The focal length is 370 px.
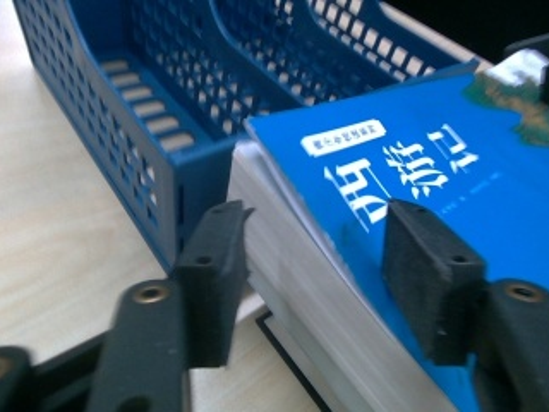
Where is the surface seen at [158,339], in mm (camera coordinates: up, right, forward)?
(-21, -18, 57)

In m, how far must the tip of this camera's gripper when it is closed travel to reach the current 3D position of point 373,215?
0.028

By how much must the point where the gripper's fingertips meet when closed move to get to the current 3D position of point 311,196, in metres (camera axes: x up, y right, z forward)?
(0.010, 0.000, 0.011)

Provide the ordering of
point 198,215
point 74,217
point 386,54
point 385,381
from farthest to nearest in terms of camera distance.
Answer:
point 386,54, point 74,217, point 198,215, point 385,381

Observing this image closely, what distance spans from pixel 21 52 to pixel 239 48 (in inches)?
9.09

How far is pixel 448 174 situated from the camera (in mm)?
157

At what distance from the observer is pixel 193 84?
299mm

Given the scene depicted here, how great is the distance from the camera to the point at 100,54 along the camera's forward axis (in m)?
0.349

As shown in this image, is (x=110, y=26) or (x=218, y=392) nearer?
(x=218, y=392)

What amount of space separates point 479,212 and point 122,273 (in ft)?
0.596

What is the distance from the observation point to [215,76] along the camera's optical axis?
256 mm

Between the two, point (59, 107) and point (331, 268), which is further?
point (59, 107)

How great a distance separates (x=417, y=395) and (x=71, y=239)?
0.660 feet

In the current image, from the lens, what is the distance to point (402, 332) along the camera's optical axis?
8.9 cm

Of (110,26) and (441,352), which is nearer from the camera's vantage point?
(441,352)

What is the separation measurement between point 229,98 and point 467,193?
16.7 centimetres

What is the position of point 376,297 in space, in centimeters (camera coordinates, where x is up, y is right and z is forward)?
(-2.3, 2.6, 9.3)

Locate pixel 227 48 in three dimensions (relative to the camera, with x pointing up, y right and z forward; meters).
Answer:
(0.101, -0.030, 0.239)

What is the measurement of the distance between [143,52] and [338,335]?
0.317m

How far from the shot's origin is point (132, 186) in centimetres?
20.9

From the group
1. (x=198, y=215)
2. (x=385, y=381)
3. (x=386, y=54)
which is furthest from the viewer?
(x=386, y=54)

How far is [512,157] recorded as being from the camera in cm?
17.8

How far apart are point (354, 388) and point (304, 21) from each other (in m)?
0.262

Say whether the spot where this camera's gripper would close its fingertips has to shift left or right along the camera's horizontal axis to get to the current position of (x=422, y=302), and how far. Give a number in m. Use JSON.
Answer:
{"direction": "right", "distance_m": 0.018}

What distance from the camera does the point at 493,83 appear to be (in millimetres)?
222

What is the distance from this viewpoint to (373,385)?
117 mm

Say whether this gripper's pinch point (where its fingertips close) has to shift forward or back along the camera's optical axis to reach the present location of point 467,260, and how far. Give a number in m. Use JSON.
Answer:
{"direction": "back", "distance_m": 0.045}
